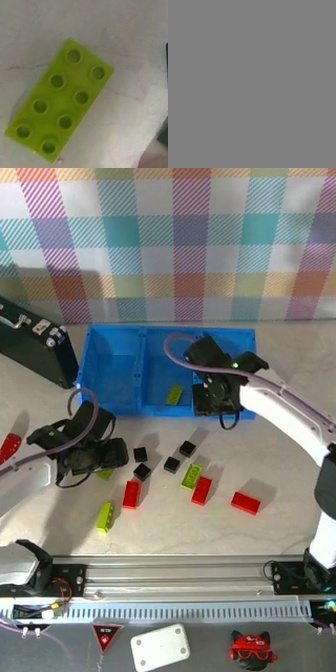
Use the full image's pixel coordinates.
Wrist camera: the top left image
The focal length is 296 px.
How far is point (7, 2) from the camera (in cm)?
16.9
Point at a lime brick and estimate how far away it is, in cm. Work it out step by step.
Location: (59, 100)
Opposite edges: (28, 148), (92, 52)
Size in pixels = sqrt((92 - 28)^2 + (148 - 52)^2) = 115 px
Actual size: about 6.2 cm
Depth = focal length * actual size / size in pixels = 296 * 6.2 / 115 = 16.0 cm
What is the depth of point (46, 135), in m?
0.16
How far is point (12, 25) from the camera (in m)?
0.17
